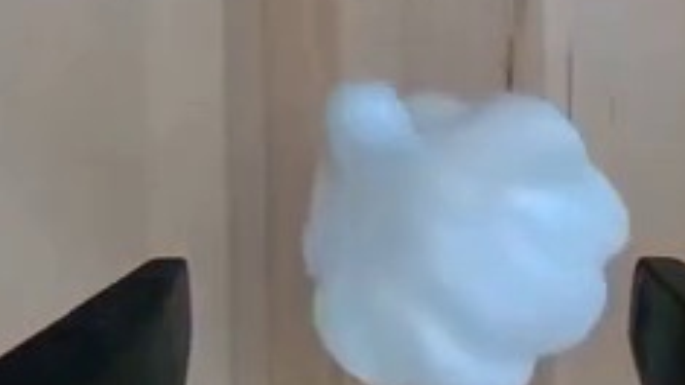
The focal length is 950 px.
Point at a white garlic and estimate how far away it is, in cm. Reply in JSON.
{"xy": [459, 249], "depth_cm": 15.2}
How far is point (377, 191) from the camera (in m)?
0.149
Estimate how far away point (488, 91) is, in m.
0.203
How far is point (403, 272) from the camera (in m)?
0.154
